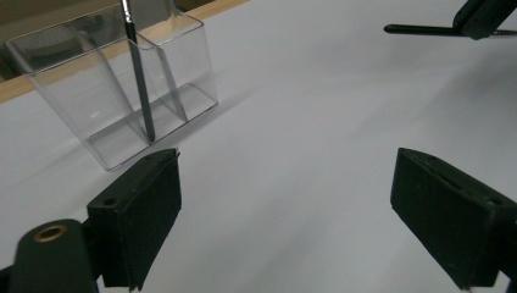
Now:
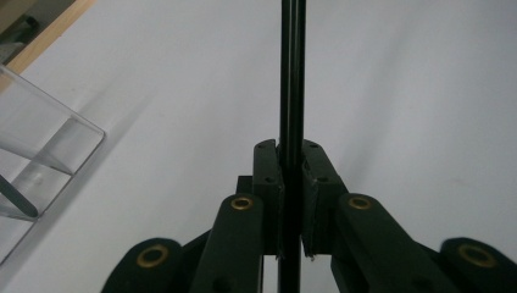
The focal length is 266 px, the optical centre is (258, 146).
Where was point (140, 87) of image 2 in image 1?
[250, 79]
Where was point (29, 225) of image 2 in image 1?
[145, 146]
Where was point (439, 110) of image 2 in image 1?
[493, 156]
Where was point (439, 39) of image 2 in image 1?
[494, 113]
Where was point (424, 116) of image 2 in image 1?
[482, 157]
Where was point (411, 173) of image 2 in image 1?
hidden
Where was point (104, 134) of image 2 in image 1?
[217, 102]
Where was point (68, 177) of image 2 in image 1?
[183, 122]
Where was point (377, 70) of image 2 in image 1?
[445, 119]
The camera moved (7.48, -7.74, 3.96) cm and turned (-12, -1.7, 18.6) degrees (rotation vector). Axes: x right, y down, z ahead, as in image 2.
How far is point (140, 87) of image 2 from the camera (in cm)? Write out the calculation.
In image 1: (250, 79)
Lens distortion: small
Without the rotation = (250, 79) rotated by (12, 1.7, -18.6) degrees = (225, 22)
Parallax in x = 225 - 140 = 85 px
Pixels from centre = 225 - 258 = -33 px
Depth = (focal length · move right - pixels from centre · move ahead) / parallax = (266 · 7.48 - (-33) · 3.96) / 85 = (1989.68 - (-130.68)) / 85 = 2120.36 / 85 = 24.9 cm
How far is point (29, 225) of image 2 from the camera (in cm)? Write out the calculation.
In image 1: (145, 146)
Lens distortion: small
Without the rotation = (145, 146) rotated by (12, 1.7, -18.6) degrees = (150, 126)
Parallax in x = 150 - 29 = 121 px
Pixels from centre = 150 - 258 = -108 px
Depth = (focal length · move right - pixels from centre · move ahead) / parallax = (266 · 7.48 - (-108) · 3.96) / 121 = (1989.68 - (-427.68)) / 121 = 2417.36 / 121 = 20.0 cm
